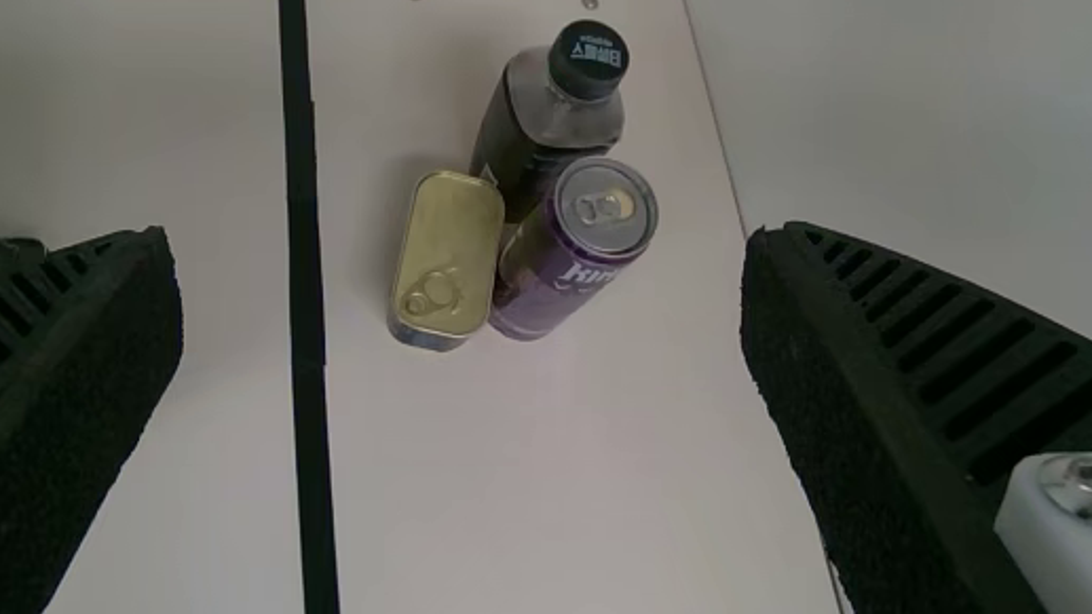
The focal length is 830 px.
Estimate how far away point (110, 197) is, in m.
0.49
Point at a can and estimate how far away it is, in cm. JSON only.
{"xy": [592, 226], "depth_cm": 40.0}
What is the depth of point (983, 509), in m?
0.06
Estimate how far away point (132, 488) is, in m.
0.43
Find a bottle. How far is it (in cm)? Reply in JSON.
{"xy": [554, 112], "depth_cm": 44.7}
